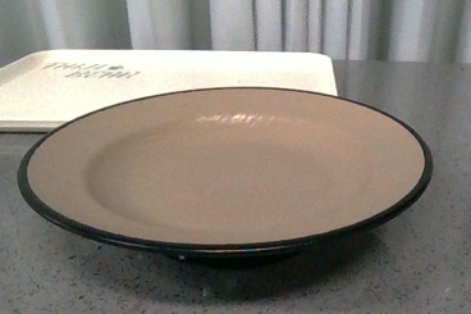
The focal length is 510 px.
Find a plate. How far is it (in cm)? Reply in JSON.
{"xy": [224, 162], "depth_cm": 33.1}
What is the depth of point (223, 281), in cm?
25.4
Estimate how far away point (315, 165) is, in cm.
32.4
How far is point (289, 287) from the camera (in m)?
0.250
